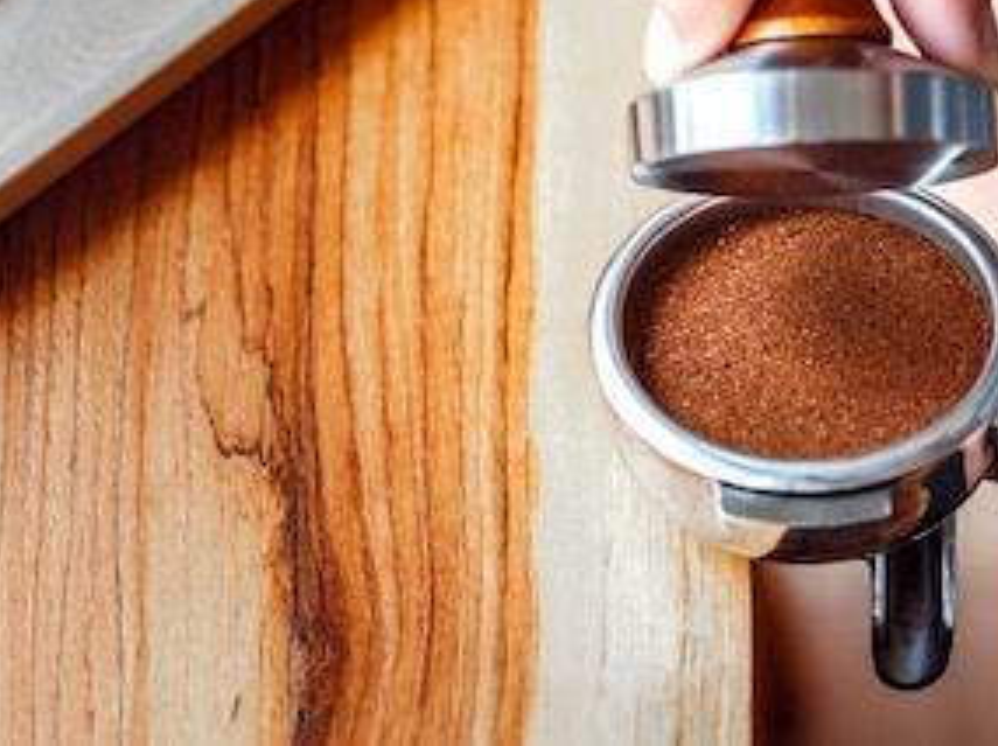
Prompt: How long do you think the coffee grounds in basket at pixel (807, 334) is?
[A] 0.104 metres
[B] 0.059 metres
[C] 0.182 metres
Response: [B]

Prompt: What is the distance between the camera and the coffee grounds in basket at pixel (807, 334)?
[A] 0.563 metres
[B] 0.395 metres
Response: [A]

